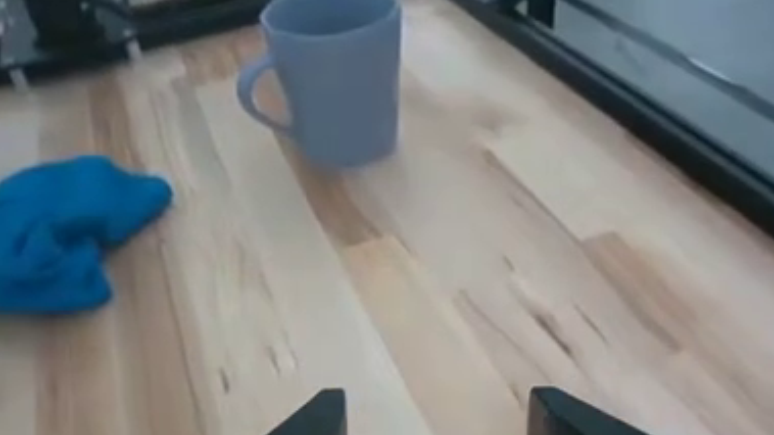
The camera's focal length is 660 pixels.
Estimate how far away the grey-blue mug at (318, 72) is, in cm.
41.7
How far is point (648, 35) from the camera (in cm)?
251.3
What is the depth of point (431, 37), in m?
0.605
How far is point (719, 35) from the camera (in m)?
2.472
